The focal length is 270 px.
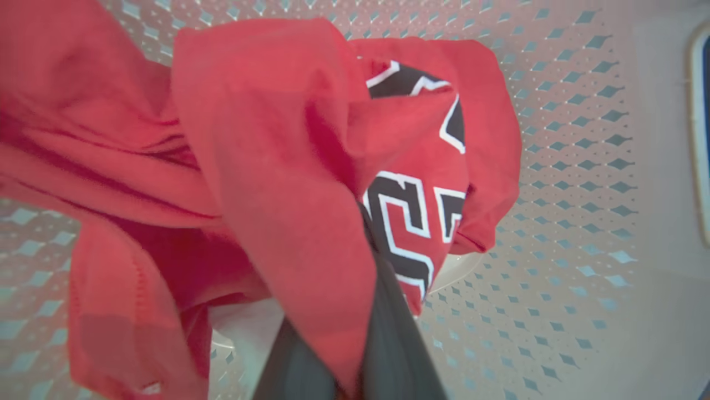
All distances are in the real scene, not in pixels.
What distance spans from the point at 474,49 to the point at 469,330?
17.6cm

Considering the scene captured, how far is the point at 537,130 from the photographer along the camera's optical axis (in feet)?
0.55

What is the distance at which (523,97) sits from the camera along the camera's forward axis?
167 mm

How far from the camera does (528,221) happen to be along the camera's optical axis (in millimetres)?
188

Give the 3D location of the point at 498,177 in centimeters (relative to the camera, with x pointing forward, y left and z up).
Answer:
(15.3, -8.2, 0.8)

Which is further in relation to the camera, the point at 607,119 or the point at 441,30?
the point at 441,30

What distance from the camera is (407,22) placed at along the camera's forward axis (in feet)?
0.51

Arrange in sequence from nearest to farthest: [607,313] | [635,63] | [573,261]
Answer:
[635,63] → [607,313] → [573,261]

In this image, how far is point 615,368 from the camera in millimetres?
119

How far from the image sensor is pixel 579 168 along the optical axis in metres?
0.15

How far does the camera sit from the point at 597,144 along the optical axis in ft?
0.46

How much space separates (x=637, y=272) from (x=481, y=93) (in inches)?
4.84

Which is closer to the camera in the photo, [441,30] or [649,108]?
[649,108]

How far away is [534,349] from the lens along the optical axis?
0.15 metres

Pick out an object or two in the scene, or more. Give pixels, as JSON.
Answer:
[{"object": "clothing", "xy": [277, 167]}]

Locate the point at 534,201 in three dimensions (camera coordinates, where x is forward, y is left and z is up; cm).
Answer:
(18.2, -12.2, -0.7)

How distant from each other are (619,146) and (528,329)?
11.2 cm

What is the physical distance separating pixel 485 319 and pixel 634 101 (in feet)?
0.48
